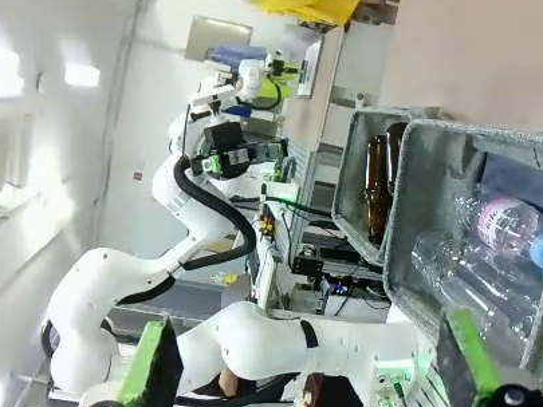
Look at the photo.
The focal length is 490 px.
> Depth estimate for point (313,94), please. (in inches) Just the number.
94.5
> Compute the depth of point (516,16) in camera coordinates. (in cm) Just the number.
52.7
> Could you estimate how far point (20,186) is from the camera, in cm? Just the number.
300.2
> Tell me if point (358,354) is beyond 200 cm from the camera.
No.
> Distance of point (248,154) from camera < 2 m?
Yes.
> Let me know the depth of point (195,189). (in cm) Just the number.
81.2
